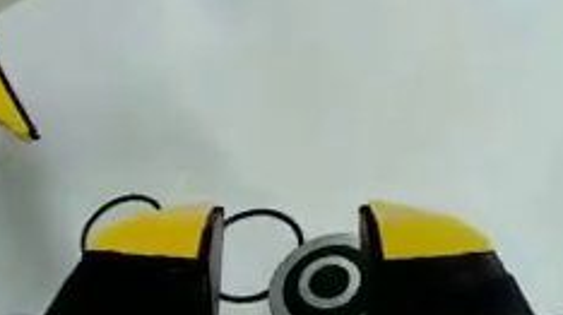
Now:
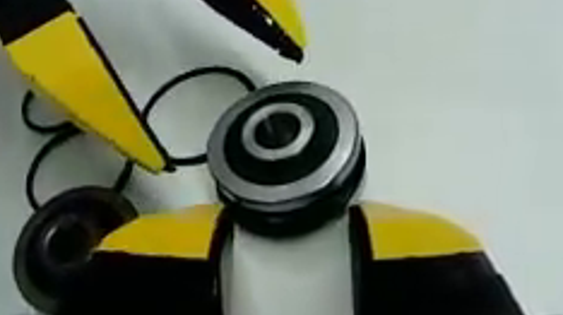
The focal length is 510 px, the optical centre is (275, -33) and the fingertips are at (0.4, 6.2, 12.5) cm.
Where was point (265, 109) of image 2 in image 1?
[318, 262]
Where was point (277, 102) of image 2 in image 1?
[328, 255]
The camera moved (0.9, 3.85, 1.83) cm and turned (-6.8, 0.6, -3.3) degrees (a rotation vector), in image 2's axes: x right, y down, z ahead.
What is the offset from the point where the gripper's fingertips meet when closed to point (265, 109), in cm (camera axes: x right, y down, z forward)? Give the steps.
Match in image 1: (318, 262)
Lens distortion: too large to triangulate
Depth ≈ 13.5 cm
Right of the camera = (x − centre x) × depth / focal length = (265 − 275) × 13.5 / 510 = -0.3 cm
Down from the camera = (y − centre y) × depth / focal length = (109 − (-33)) × 13.5 / 510 = 3.8 cm
From the fingertips = (right, down, depth) − fingertips = (-0.3, 3.8, 13.5) − (0.4, 6.2, 12.5) = (-0.7, -2.4, 1.0) cm
Between the fingers? no
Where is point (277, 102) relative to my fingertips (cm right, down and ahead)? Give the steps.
Match in image 1: (328, 255)
Lens distortion: too large to triangulate
Depth ≈ 13.7 cm
Right of the camera = (x − centre x) × depth / focal length = (277 − 275) × 13.7 / 510 = 0.1 cm
Down from the camera = (y − centre y) × depth / focal length = (102 − (-33)) × 13.7 / 510 = 3.6 cm
From the fingertips = (right, down, depth) − fingertips = (0.1, 3.6, 13.7) − (0.4, 6.2, 12.5) = (-0.3, -2.6, 1.2) cm
Between the fingers? no
